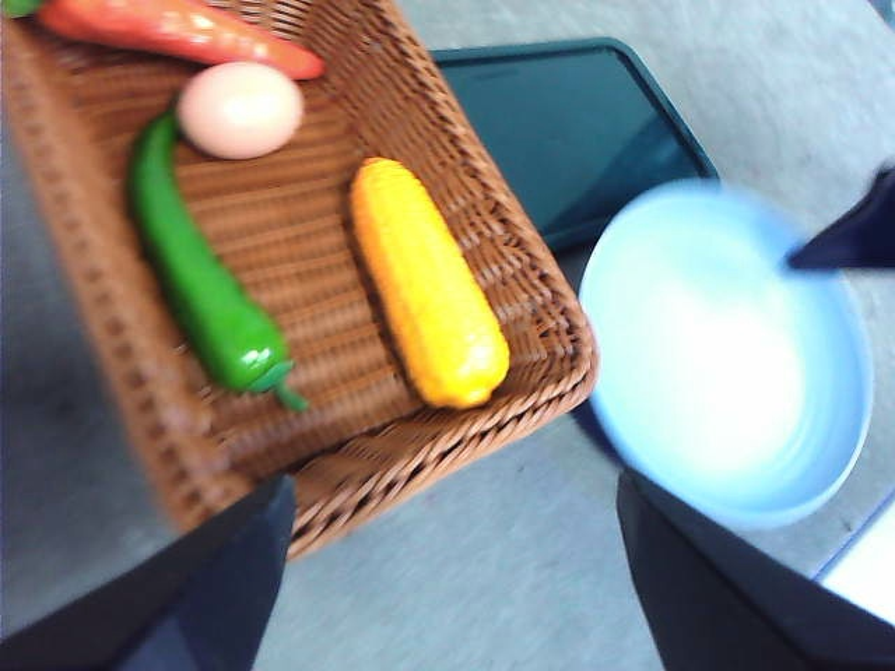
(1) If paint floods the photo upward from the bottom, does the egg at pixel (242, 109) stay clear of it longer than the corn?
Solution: Yes
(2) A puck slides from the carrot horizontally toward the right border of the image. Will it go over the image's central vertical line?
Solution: Yes
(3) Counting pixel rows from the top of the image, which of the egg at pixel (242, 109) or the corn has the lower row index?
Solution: The egg
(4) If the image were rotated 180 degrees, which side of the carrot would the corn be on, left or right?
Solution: Left
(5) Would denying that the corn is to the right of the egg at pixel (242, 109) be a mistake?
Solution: Yes
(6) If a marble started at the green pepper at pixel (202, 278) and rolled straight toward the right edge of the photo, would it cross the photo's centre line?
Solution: Yes
